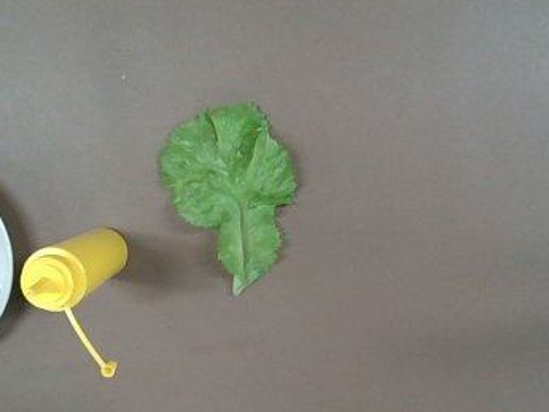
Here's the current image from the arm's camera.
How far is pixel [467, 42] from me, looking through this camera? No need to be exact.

56 cm

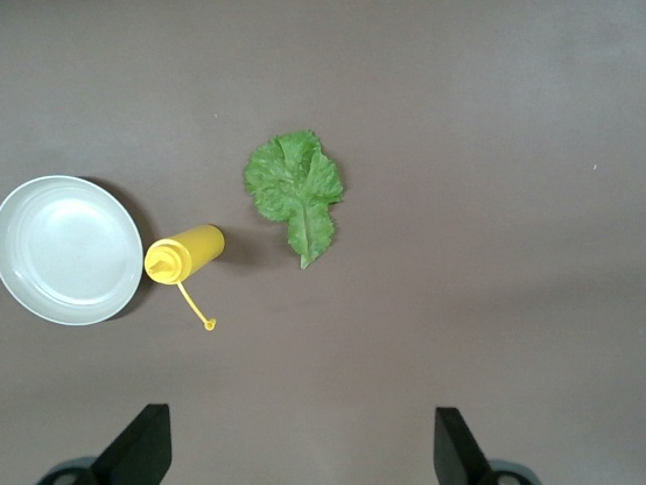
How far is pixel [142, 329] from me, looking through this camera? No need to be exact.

65 cm

